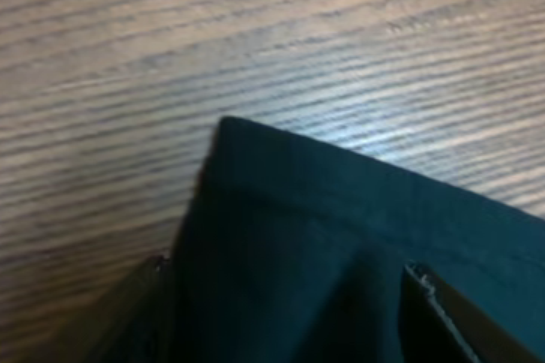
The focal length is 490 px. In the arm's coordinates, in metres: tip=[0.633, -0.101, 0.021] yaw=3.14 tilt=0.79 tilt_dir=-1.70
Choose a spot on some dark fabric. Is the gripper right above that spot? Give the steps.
Dark fabric: pixel (311, 219)
Where the gripper would land: (275, 281)
Offset right in the picture ≈ 0.009 m
Offset up in the picture ≈ 0.015 m
Picture right, in the arm's axes = (cos(yaw), sin(yaw)) = (cos(3.14), sin(3.14)) = (-1.000, 0.002)
Picture up, in the arm's axes = (-sin(yaw), cos(yaw)) = (-0.002, -1.000)
Move = offset right × picture right + offset up × picture up = 0.009 × (-1.000, 0.002) + 0.015 × (-0.002, -1.000) = (-0.009, -0.015) m
New position = tip + move = (0.633, -0.101) + (-0.009, -0.015) = (0.624, -0.116) m
Length of the move = √((-0.009)² + (-0.015)²) = 0.017 m
Lined up (within 0.02 m)? 0.017 < 0.02, so yes
